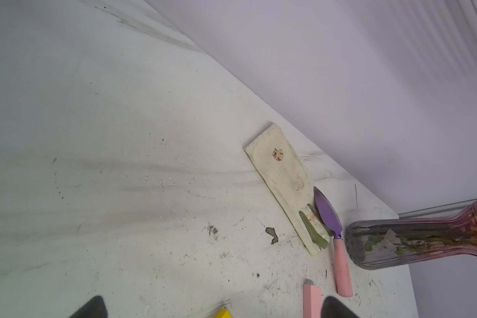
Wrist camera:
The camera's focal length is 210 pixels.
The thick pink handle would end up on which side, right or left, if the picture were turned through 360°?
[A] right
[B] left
A
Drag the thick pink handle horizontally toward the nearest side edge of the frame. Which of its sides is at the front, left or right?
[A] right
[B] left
A
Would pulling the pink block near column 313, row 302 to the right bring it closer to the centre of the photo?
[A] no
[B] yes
A
